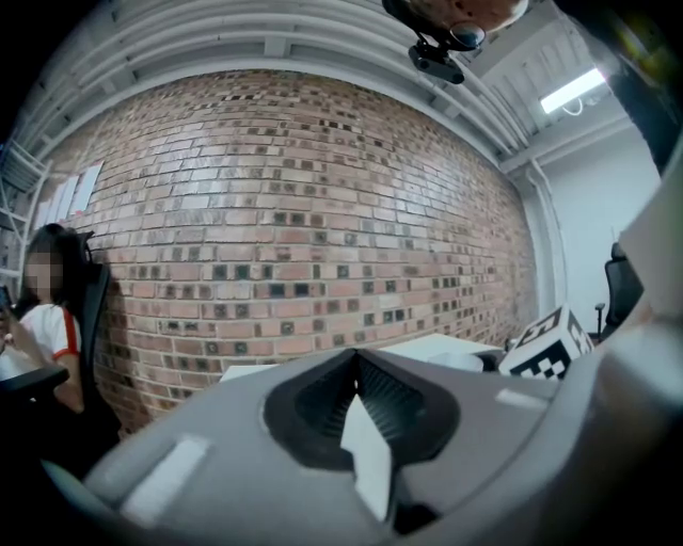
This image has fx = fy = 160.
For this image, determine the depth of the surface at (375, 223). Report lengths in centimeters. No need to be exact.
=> Around 59 cm.
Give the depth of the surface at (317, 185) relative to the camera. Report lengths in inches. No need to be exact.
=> Looks like 21 in.
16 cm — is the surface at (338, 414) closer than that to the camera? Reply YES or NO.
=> YES
